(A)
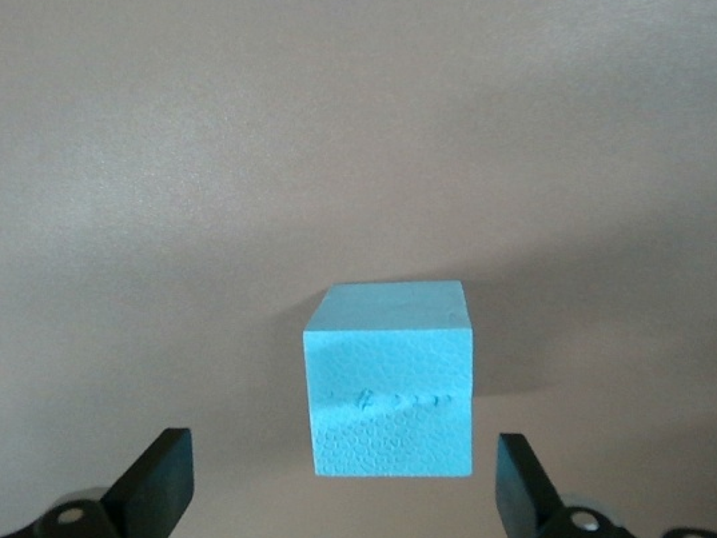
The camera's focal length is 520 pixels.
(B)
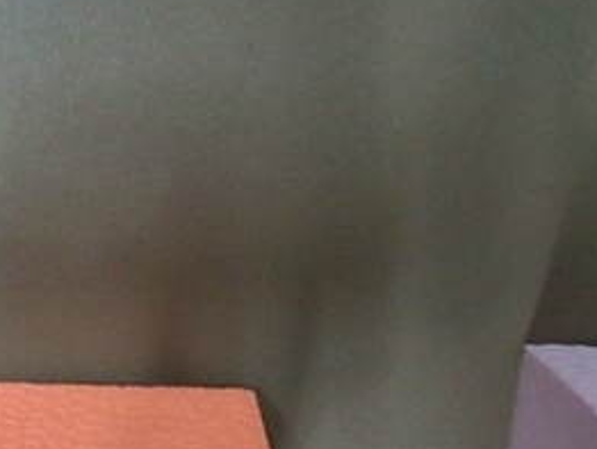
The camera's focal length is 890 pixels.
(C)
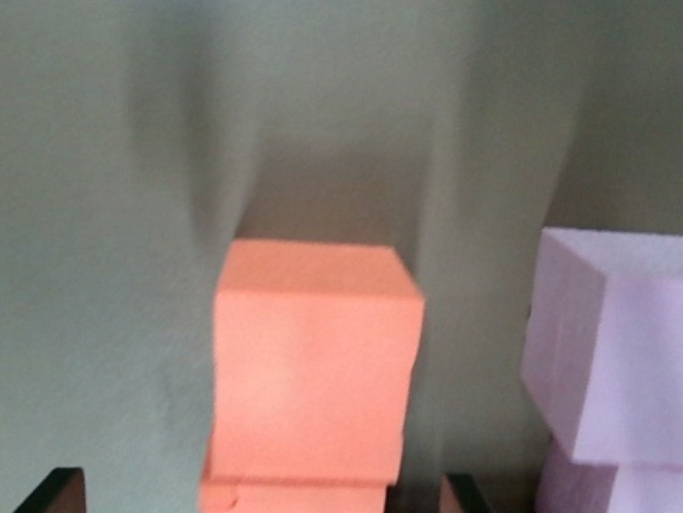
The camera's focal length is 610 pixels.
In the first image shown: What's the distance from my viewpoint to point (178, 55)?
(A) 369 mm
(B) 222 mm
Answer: B
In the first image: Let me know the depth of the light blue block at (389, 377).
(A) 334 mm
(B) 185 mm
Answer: B
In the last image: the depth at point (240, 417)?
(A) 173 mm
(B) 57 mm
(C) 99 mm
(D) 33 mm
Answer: A
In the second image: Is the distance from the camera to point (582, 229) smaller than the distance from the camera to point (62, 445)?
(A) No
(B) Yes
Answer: A
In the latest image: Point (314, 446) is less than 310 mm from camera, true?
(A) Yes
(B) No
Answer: A
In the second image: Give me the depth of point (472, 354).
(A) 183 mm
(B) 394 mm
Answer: A
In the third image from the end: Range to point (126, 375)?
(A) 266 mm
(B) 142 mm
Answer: A
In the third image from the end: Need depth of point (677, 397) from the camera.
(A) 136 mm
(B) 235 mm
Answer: B
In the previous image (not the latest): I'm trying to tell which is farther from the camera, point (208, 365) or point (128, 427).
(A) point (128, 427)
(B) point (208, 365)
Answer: B
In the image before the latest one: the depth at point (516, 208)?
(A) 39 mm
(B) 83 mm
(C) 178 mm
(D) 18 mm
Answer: C
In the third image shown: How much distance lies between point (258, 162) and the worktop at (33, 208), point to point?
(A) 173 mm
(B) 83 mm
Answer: B
